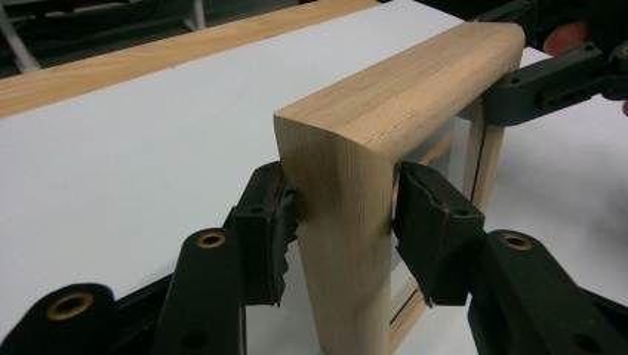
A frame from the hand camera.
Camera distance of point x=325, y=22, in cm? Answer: 42.4
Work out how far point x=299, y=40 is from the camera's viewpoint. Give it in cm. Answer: 37.8
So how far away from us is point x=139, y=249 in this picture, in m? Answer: 0.178
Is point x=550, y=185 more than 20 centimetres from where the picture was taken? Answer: yes
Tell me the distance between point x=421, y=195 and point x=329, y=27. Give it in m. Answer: 0.391
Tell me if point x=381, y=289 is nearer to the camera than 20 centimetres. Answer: yes
